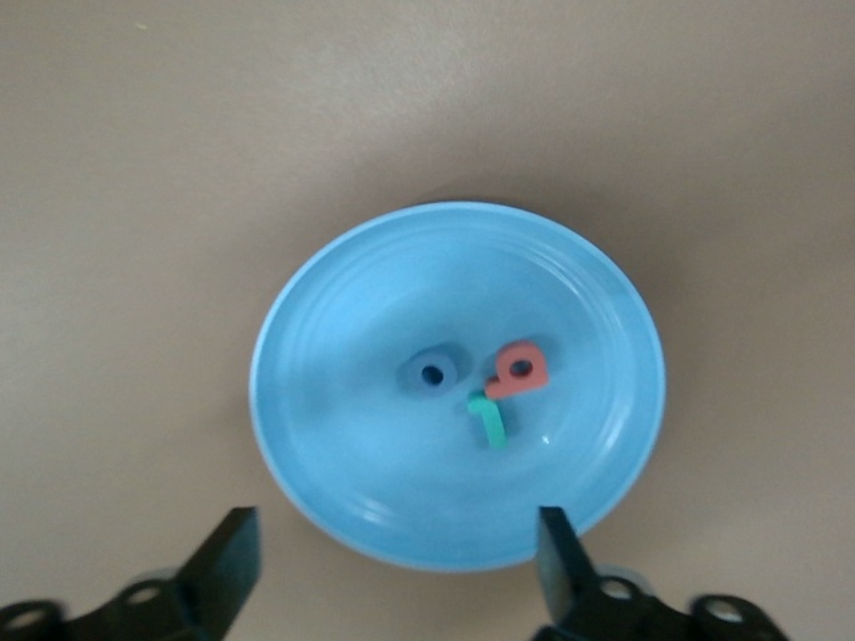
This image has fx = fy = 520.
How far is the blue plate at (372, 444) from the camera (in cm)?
25.0
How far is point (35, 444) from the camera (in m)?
0.280
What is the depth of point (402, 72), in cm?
21.9
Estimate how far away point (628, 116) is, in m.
0.225
